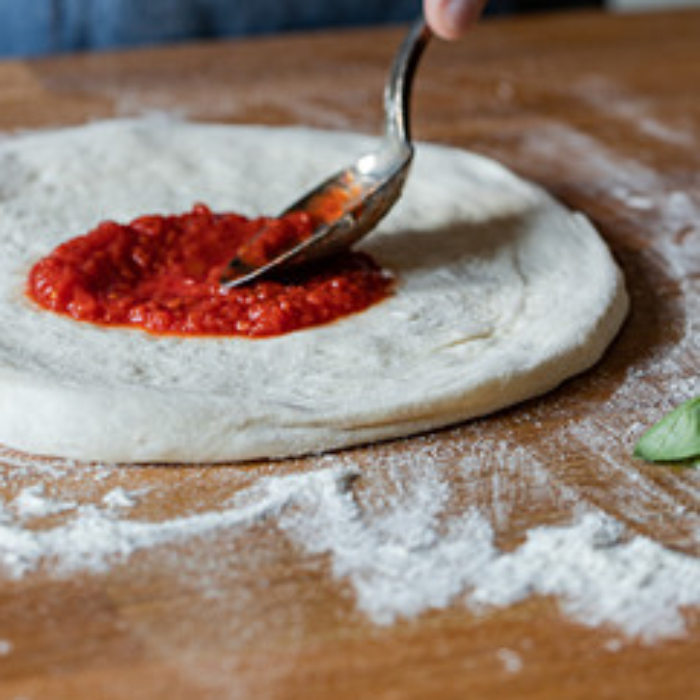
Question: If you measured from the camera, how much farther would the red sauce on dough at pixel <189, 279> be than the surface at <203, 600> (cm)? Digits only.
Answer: 13.3

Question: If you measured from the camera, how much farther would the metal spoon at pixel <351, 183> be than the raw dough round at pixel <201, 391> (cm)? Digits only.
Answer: 10.4

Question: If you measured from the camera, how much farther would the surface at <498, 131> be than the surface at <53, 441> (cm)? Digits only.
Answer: 25.0

